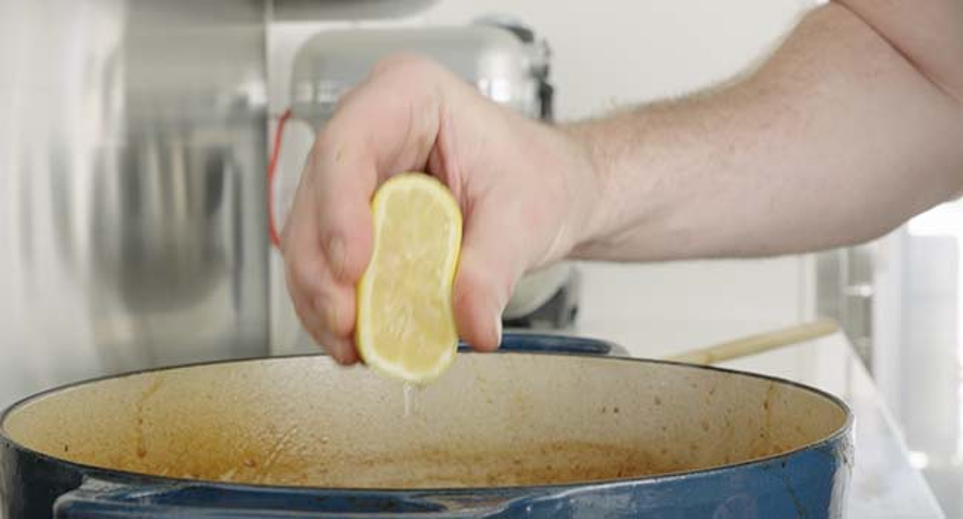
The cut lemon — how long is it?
0.072 meters
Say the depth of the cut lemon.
0.749 meters
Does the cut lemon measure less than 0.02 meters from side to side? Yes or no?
no
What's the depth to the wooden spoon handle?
1.206 meters
